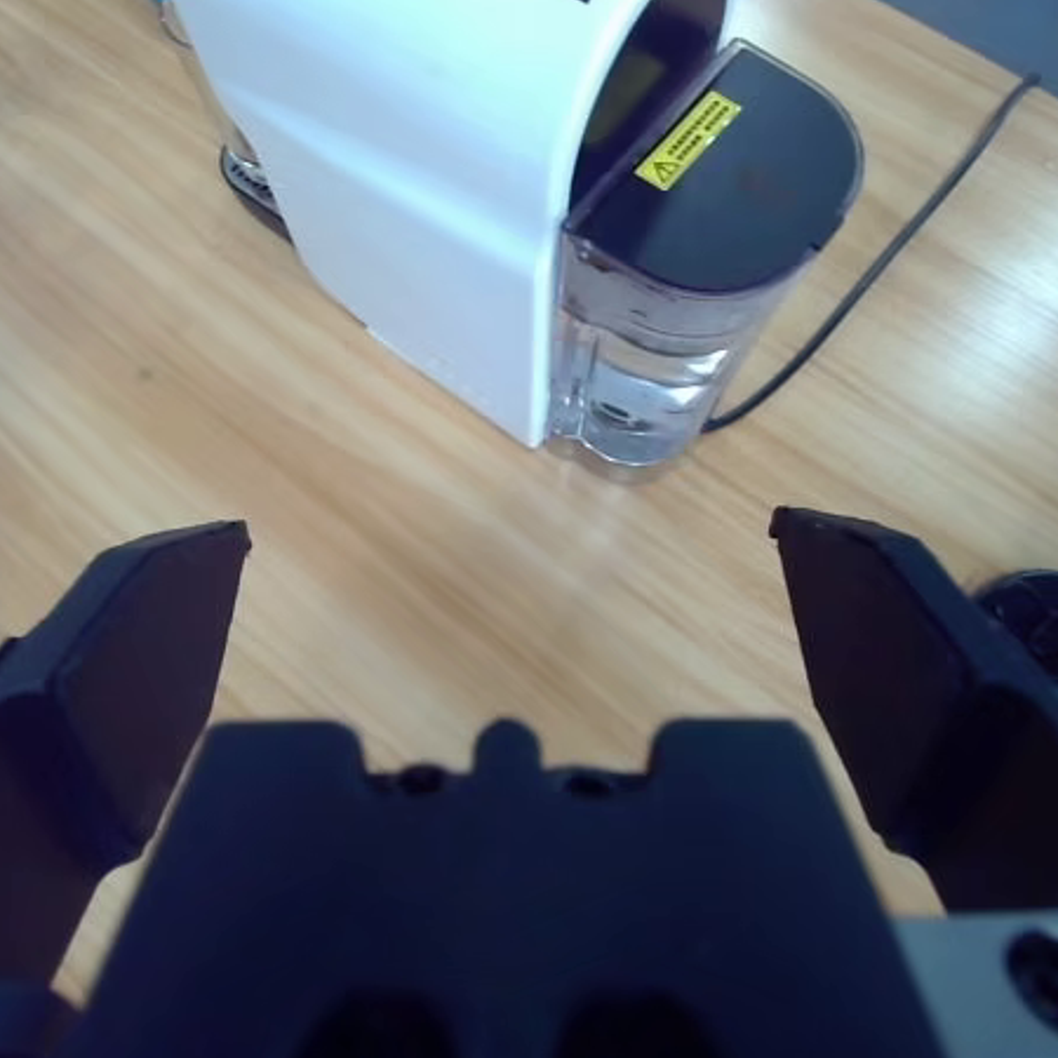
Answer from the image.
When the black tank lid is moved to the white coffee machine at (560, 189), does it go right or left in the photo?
Left

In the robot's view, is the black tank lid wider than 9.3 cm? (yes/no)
No

